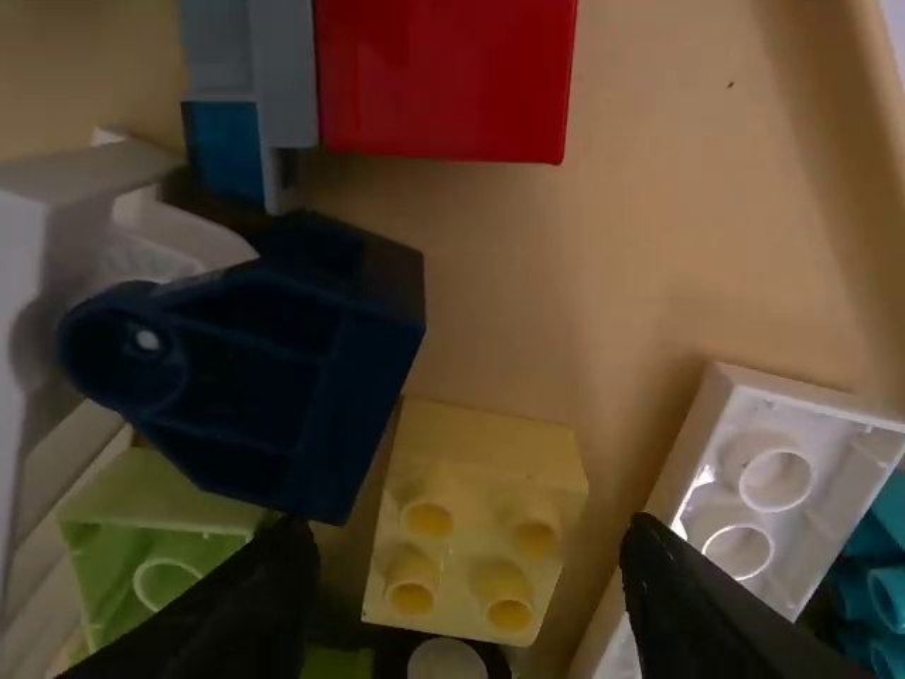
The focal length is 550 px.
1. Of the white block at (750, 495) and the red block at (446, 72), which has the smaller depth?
The red block, by the look of it.
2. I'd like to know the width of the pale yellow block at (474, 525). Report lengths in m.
roughly 0.031 metres
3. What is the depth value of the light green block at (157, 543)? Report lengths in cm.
Depth: 8.6 centimetres.
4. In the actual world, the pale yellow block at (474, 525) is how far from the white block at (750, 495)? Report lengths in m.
Just about 0.051 metres.
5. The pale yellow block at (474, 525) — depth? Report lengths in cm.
Looks like 9.0 centimetres.
